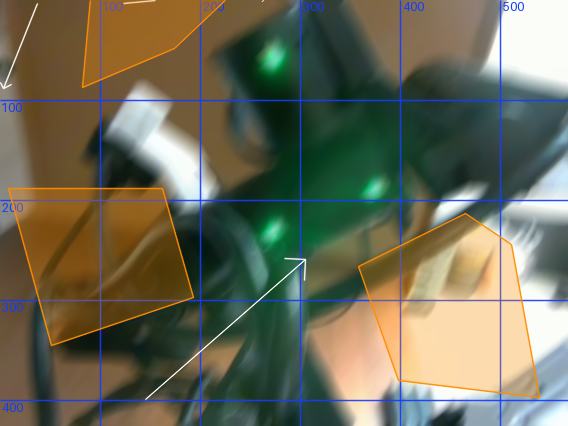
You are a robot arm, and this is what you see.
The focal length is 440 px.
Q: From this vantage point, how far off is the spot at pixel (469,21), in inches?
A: 28.3 inches
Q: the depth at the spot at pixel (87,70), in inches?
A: 33.5 inches
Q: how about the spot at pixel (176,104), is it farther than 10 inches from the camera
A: yep
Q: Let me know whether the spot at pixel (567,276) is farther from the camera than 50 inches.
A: yep
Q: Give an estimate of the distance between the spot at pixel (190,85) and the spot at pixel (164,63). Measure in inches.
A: 2.4 inches
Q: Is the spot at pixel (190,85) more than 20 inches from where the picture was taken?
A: yep
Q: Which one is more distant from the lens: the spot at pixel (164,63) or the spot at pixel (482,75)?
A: the spot at pixel (164,63)
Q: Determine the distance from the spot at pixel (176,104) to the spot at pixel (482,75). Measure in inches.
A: 28.9 inches
